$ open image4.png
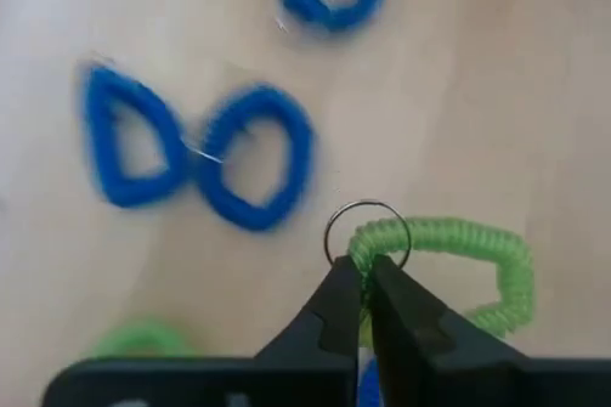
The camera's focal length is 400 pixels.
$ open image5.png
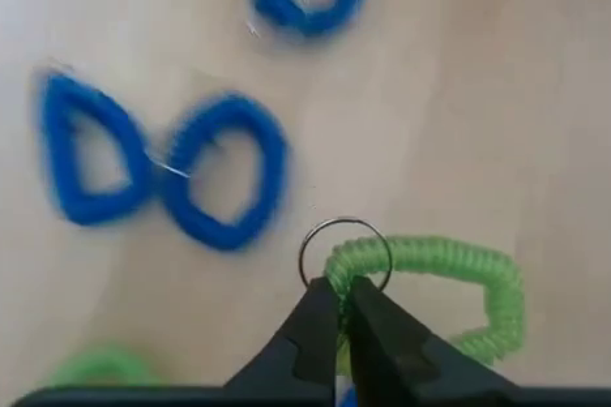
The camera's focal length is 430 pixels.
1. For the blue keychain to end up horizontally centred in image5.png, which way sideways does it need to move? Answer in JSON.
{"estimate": "right"}
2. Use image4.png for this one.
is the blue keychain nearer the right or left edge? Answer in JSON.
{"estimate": "left"}
